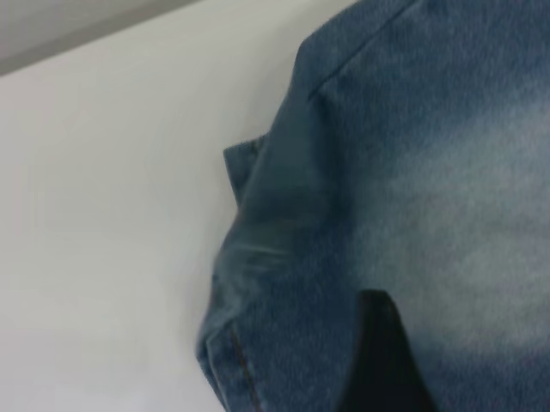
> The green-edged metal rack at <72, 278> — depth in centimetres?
can't see any green-edged metal rack
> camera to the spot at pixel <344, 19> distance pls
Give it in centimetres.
26.6
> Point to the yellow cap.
not in the image
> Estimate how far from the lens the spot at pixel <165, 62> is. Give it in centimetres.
28.6
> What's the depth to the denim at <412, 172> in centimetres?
25.2
